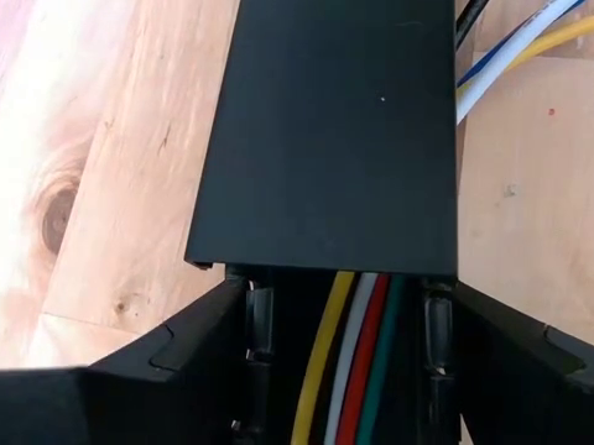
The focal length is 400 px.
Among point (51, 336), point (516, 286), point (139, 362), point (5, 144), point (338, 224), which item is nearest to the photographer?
point (139, 362)

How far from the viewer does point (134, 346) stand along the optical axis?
2.60 inches

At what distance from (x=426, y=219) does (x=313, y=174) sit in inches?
0.98

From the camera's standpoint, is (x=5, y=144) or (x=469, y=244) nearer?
(x=469, y=244)

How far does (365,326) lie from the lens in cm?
9.4

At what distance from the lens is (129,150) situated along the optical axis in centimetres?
15.1

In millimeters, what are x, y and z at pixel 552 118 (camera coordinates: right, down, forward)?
(85, -35, 129)

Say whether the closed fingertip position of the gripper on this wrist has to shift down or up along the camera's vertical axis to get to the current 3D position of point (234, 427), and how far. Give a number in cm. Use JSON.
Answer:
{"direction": "down", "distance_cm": 2.4}

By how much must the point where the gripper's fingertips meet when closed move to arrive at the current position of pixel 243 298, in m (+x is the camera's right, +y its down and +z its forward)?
(-0.025, -0.003, -0.018)

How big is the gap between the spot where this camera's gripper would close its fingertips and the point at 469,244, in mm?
44

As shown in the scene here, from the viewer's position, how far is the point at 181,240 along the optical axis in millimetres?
139

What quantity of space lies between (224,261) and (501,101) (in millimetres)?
109

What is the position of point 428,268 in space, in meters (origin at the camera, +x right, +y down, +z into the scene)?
(0.025, 0.009, 0.076)

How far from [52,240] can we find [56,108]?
0.055 metres

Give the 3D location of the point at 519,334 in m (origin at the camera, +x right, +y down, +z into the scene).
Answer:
(0.040, 0.020, 0.070)

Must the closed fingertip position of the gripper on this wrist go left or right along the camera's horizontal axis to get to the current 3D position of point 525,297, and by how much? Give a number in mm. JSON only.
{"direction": "right", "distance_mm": 54}

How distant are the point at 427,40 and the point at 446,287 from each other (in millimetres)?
56

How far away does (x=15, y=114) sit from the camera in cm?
16.3

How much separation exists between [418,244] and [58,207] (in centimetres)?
13.3

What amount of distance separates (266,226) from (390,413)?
2.08 inches

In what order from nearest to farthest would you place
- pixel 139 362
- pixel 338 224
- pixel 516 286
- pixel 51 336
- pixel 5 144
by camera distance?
pixel 139 362 < pixel 338 224 < pixel 516 286 < pixel 51 336 < pixel 5 144

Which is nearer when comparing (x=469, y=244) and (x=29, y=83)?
(x=469, y=244)

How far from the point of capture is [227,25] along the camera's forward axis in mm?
160

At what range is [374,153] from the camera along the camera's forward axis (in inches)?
3.34

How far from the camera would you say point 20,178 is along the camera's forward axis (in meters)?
0.155

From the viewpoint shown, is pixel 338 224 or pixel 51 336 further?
pixel 51 336

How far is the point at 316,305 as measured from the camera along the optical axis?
0.099 metres
